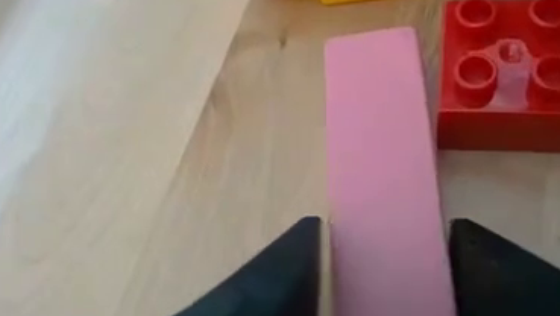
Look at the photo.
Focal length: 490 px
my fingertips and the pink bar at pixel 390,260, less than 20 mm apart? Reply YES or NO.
YES
